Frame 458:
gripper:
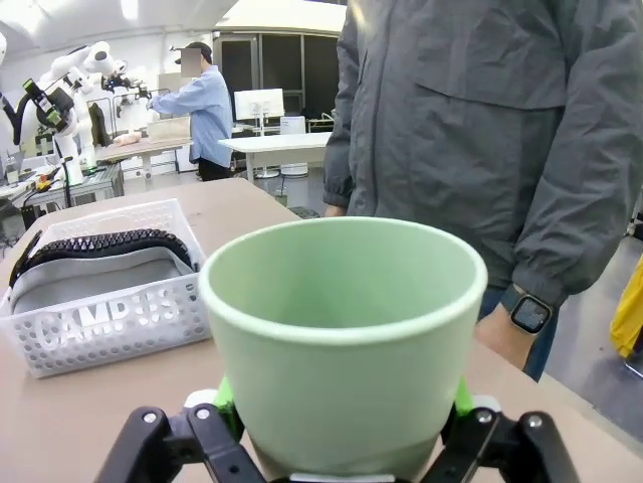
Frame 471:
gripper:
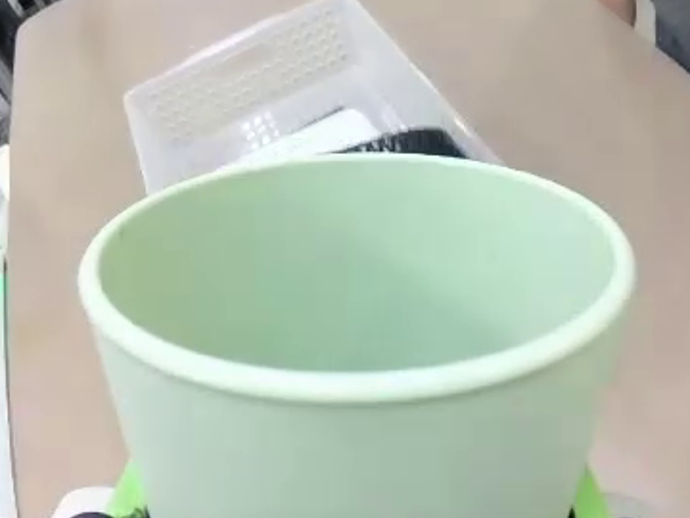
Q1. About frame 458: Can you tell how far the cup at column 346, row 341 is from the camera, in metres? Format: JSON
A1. {"answer_m": 0.064}

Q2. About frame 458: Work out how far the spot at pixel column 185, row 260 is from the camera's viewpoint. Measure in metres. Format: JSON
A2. {"answer_m": 0.320}

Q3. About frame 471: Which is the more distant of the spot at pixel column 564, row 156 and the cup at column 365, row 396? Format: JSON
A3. {"answer": "spot at pixel column 564, row 156"}

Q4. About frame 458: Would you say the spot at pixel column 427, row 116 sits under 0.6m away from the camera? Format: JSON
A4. {"answer": true}

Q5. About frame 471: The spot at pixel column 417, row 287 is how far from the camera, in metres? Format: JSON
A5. {"answer_m": 0.126}

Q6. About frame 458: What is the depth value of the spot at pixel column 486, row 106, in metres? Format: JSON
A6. {"answer_m": 0.340}

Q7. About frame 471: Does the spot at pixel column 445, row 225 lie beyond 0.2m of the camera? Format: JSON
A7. {"answer": false}

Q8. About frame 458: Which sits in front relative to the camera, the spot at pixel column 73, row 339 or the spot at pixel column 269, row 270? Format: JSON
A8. {"answer": "spot at pixel column 269, row 270"}

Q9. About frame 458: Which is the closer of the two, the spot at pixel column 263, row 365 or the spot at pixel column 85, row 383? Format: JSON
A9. {"answer": "spot at pixel column 263, row 365"}

